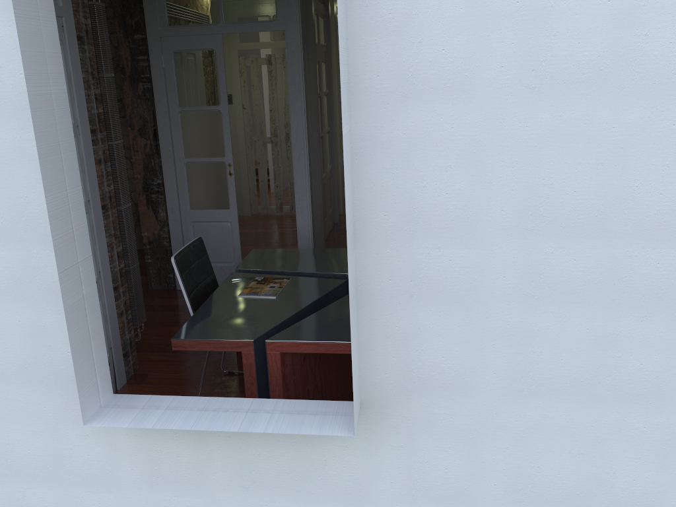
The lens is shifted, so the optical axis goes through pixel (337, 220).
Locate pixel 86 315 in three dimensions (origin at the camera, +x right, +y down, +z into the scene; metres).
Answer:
(-0.88, 0.33, 2.05)

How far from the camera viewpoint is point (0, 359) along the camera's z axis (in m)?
2.25

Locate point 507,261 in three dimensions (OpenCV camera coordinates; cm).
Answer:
(55, 13, 191)

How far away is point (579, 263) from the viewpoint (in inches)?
73.9

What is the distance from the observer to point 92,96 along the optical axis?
10.9 ft

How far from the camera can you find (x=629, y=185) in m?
1.80

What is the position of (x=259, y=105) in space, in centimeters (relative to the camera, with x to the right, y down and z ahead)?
(-103, -151, 766)

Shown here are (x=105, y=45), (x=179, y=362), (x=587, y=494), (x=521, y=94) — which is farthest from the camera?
(x=179, y=362)

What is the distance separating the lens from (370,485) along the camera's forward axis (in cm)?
218

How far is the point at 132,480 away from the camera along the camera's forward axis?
2316 millimetres

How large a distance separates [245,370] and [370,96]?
151 centimetres

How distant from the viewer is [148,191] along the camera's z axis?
5.11 m

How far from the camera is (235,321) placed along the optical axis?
2906 mm

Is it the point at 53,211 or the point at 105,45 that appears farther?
the point at 105,45

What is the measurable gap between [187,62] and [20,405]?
3206 millimetres

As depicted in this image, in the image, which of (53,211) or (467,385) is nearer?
(53,211)

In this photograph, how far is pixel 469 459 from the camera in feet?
6.90

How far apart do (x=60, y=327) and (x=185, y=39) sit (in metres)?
3.16

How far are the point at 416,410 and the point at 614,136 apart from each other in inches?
44.4

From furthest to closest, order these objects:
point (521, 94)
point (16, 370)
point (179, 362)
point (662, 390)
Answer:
point (179, 362)
point (16, 370)
point (662, 390)
point (521, 94)

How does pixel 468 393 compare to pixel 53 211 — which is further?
pixel 468 393

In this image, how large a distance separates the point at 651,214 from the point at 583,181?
0.23 meters

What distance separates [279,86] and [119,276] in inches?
254
